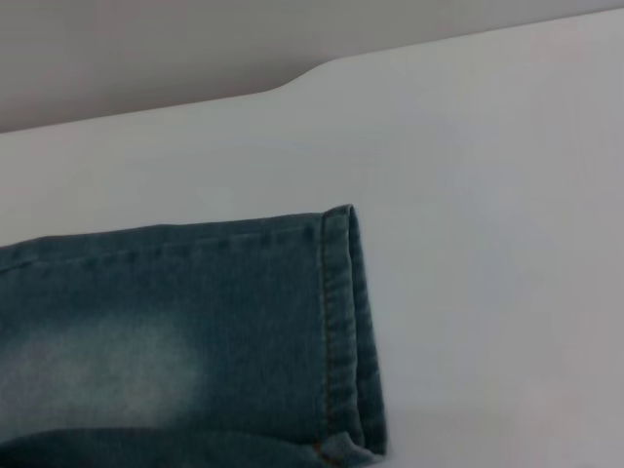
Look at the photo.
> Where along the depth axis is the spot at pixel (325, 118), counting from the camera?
40.9 cm
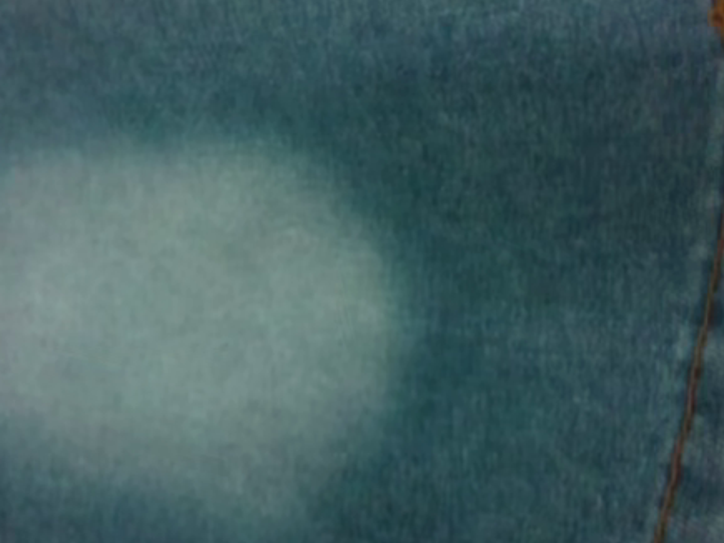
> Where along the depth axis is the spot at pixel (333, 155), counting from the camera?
23.9 cm
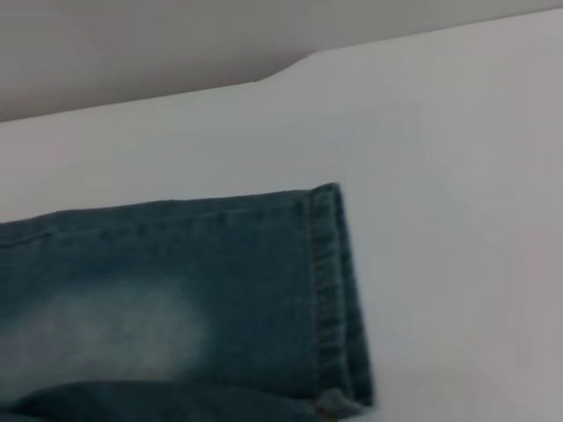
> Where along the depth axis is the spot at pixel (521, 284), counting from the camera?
28.0 cm
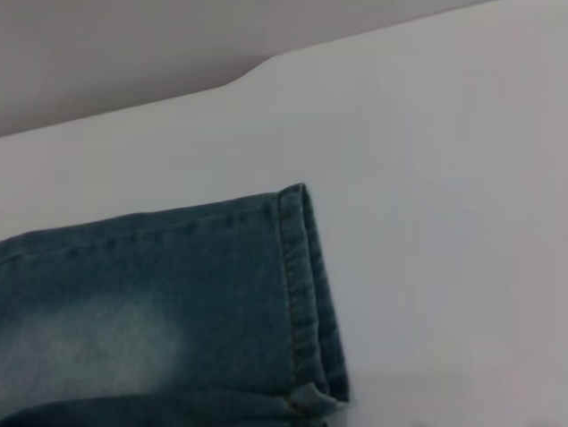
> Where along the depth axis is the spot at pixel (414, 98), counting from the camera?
37.7 cm
